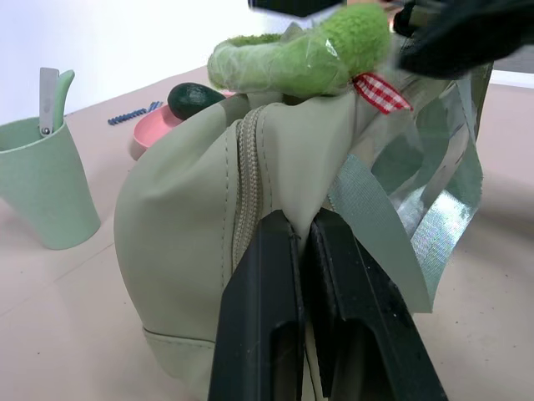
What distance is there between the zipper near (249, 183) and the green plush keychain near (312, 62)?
46 mm
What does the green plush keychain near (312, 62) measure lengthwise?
73 mm
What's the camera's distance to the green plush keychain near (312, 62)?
110 mm
